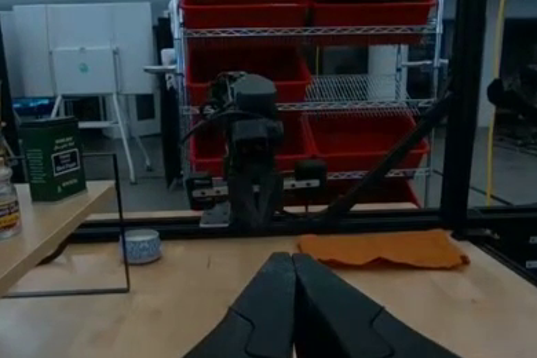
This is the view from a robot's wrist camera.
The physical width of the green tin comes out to fifty-seven millimetres.
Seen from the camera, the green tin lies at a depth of four hundred thirty-eight millimetres.
